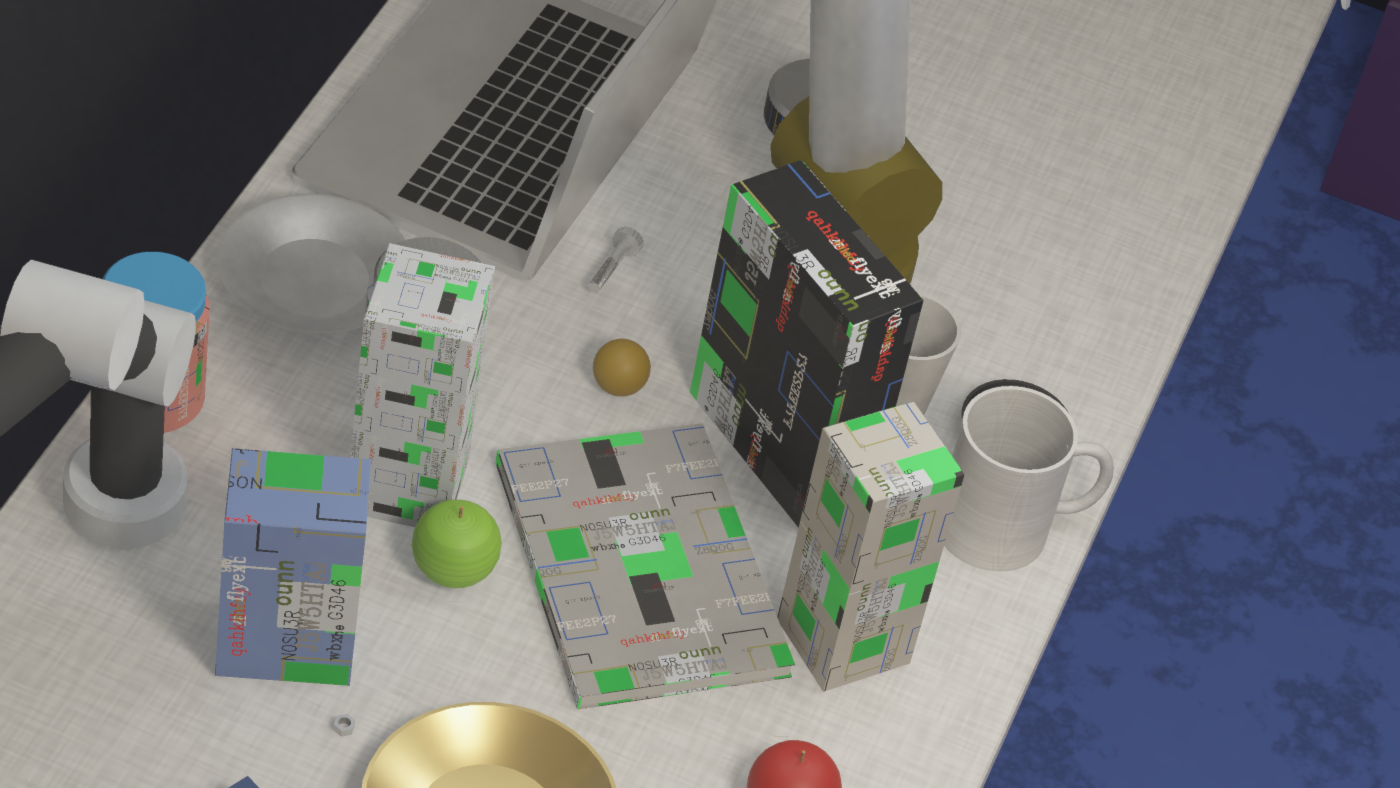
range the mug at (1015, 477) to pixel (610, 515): 29 cm
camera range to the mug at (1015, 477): 250 cm
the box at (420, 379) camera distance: 242 cm
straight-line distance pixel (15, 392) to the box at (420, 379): 33 cm
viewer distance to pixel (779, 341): 251 cm
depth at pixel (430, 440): 246 cm
